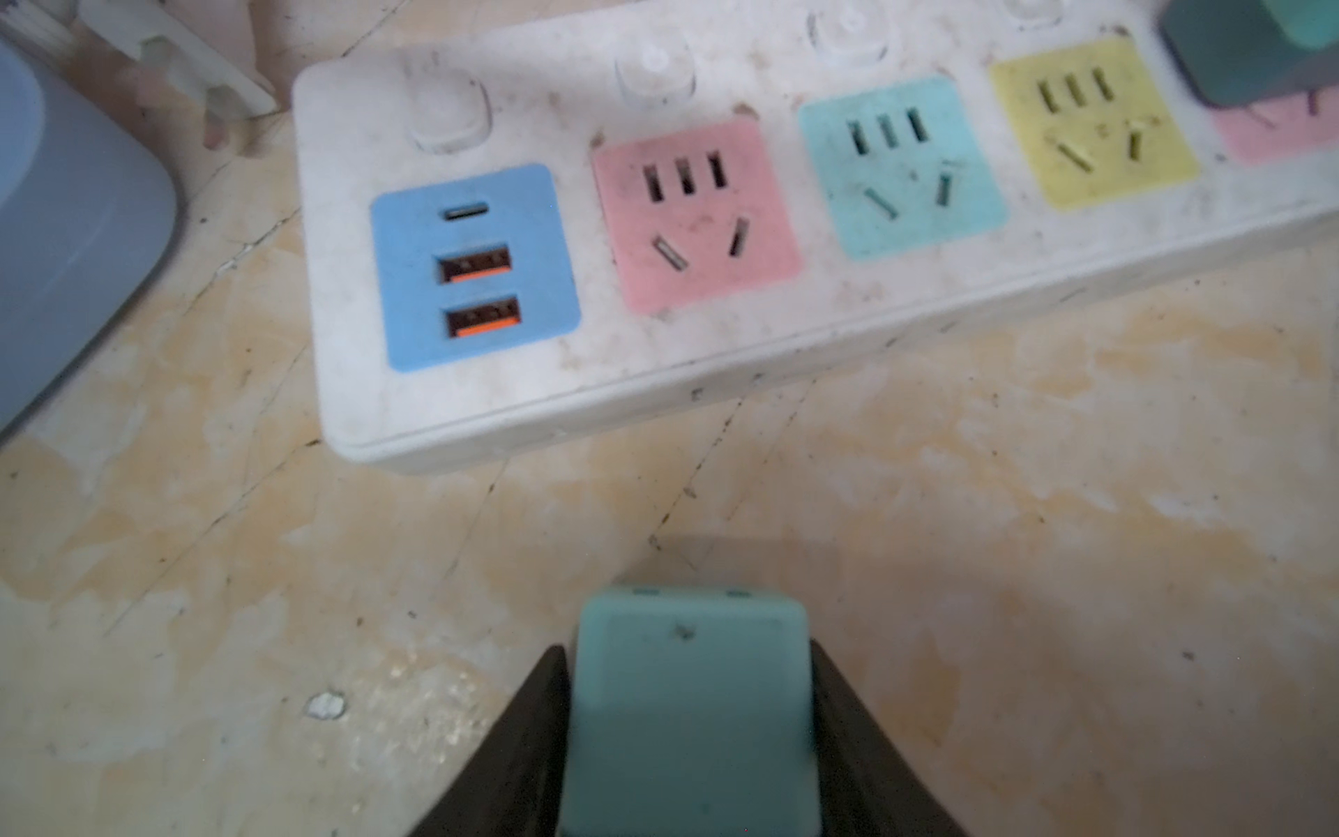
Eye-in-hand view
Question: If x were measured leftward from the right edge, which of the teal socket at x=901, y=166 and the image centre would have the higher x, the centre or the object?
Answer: the centre

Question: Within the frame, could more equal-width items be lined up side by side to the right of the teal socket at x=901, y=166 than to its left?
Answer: no

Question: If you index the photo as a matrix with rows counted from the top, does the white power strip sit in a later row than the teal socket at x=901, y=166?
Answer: yes

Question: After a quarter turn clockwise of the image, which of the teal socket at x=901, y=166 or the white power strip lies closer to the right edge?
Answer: the teal socket

